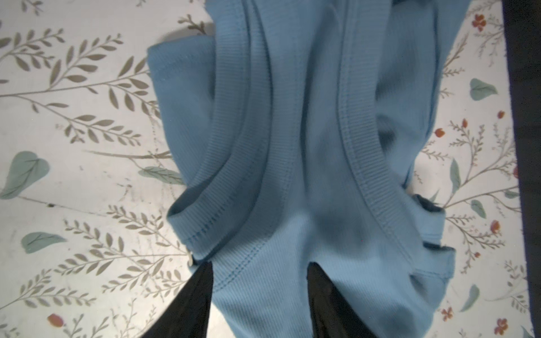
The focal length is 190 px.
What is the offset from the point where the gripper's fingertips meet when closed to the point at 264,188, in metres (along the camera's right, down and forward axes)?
(0.001, -0.037, 0.028)

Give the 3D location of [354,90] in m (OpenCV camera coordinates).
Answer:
(0.058, -0.044, 0.120)

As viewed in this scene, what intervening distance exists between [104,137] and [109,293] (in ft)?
0.31

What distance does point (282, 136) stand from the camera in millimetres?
123

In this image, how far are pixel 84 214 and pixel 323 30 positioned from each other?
0.604 feet

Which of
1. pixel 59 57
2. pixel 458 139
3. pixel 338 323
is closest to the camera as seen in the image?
pixel 338 323

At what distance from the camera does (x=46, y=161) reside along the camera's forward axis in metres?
0.11

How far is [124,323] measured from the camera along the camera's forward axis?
125mm

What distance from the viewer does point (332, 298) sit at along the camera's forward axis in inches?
2.76

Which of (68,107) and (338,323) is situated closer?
(338,323)

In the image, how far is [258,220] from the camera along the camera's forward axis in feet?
0.40

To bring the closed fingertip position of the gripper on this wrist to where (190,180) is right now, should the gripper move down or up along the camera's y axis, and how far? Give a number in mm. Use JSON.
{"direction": "up", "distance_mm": 42}

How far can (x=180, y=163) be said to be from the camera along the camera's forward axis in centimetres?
12.4

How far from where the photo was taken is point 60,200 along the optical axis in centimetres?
11.6

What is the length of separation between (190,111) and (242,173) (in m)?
0.05

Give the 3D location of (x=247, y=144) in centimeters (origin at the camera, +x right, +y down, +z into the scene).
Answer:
(-0.9, -1.3, 12.1)

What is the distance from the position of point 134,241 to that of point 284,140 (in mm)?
116

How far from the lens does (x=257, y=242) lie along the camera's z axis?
11.8cm

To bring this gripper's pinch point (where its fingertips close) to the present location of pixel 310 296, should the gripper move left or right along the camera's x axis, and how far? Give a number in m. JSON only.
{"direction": "right", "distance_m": 0.022}

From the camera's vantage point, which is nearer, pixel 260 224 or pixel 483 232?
pixel 260 224

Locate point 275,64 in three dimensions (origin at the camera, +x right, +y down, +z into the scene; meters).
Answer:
(0.008, -0.059, 0.119)

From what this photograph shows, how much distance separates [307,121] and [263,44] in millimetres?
53

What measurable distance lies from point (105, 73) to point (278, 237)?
0.469ft

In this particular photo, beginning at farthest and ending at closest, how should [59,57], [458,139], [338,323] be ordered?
1. [458,139]
2. [59,57]
3. [338,323]

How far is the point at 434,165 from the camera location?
0.16m

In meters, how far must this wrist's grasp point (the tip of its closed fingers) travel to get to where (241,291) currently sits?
0.04

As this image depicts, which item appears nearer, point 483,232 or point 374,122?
point 374,122
